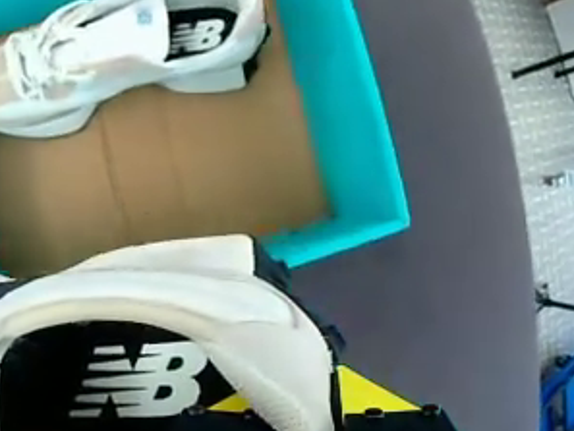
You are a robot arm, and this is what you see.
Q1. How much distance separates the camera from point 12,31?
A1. ~32.8 cm

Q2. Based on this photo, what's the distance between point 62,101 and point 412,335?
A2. ~46.0 cm

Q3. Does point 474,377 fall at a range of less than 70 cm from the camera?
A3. yes

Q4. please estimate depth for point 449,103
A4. ~49.3 cm

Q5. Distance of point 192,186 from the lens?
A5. ~39.2 cm

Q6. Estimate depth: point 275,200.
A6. ~41.7 cm

